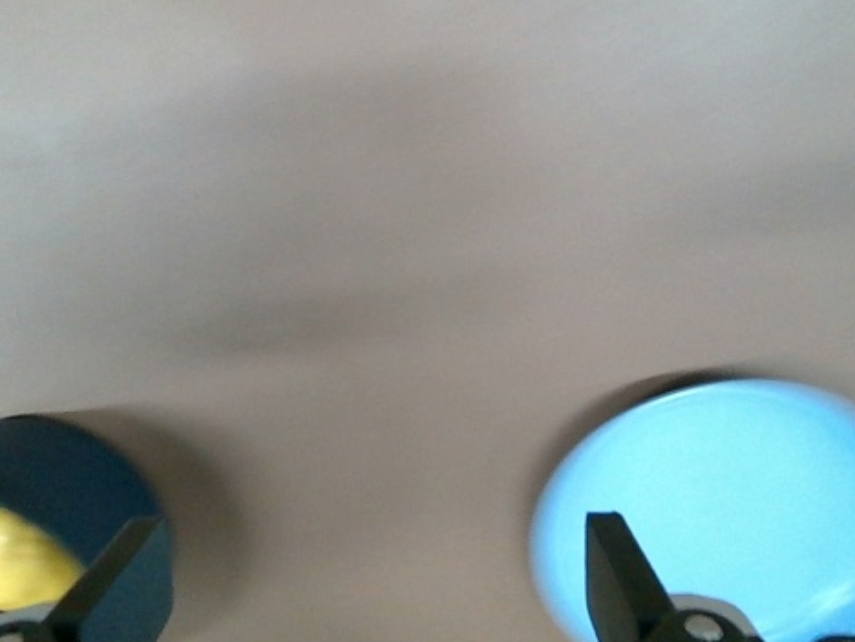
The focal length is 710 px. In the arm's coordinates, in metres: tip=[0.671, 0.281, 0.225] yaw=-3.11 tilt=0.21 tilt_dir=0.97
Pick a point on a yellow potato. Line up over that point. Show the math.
Yellow potato: at (4, 562)
Spot straight below the gripper: (450, 264)
Error right in the image ~ -0.244 m
Error up in the image ~ -0.158 m
Image right, in the arm's axes = (cos(yaw), sin(yaw)) = (cos(-3.11), sin(-3.11)) = (-1.000, -0.032)
Image up, in the arm's axes = (-sin(yaw), cos(yaw)) = (0.032, -1.000)
Move = error right * image right + error up * image up = -0.244 * (-1.000, -0.032) + (-0.158) * (0.032, -1.000) = (0.239, 0.166) m
New position = tip + move = (0.671, 0.281) + (0.239, 0.166) = (0.910, 0.447) m
Distance to move = sqrt(0.239**2 + 0.166**2) = 0.291 m
Lined up before the move (within 0.02 m)? 0.291 >= 0.02, so no
